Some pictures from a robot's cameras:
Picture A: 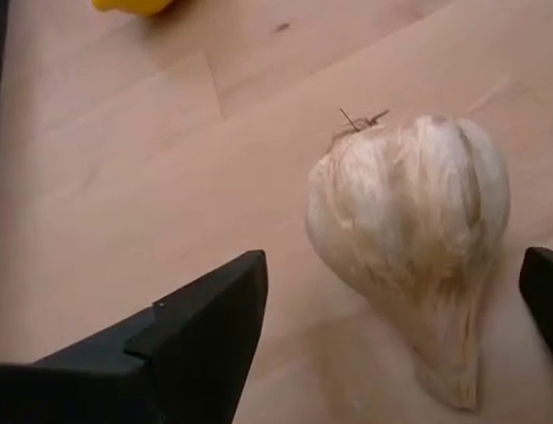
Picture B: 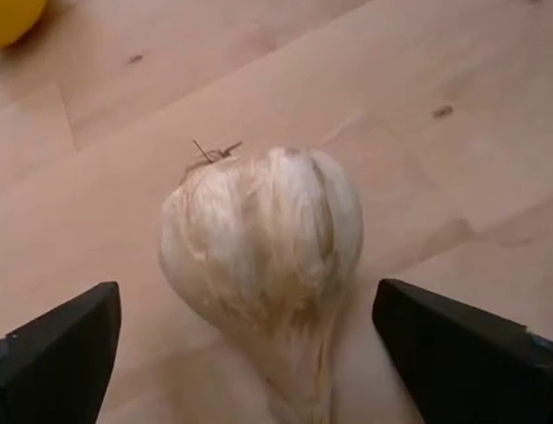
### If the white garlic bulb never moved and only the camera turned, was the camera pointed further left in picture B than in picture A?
no

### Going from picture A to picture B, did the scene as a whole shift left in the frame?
yes

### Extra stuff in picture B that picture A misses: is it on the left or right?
right

